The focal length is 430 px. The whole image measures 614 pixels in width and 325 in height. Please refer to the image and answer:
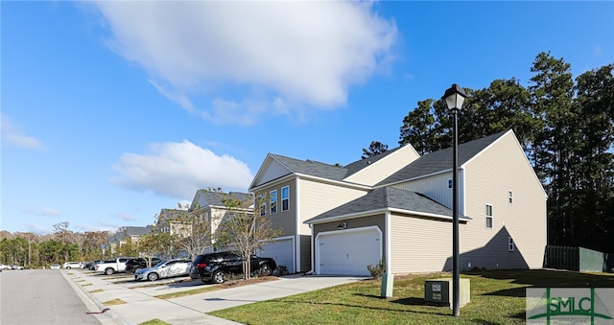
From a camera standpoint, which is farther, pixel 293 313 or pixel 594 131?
pixel 594 131

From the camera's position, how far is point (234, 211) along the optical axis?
825 inches

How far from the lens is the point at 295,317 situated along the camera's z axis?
10297 mm

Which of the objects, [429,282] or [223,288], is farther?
[223,288]

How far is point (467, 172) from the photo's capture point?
23172mm

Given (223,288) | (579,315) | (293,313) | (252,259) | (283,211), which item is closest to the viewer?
(579,315)

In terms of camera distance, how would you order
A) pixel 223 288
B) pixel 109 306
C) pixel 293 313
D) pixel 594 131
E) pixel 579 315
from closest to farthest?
pixel 579 315 → pixel 293 313 → pixel 109 306 → pixel 223 288 → pixel 594 131

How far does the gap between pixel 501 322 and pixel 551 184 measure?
42016mm

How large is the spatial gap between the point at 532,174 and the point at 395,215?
46.6ft

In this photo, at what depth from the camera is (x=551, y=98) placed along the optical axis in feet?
142

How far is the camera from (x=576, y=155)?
141 feet

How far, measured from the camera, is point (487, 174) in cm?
2448

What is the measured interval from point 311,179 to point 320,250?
4917mm

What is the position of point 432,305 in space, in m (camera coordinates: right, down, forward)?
(3.13, 3.57, 10.75)

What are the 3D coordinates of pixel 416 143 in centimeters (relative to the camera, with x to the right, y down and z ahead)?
(1266, -221, 4962)

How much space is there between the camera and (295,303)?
12484mm

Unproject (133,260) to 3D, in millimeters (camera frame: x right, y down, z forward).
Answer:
(-16083, 9089, 40000)

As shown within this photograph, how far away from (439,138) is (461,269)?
27560mm

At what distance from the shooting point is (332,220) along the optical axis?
2231 cm

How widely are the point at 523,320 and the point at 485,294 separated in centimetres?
378

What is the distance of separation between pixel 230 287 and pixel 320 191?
393 inches

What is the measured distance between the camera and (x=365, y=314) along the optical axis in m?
10.1
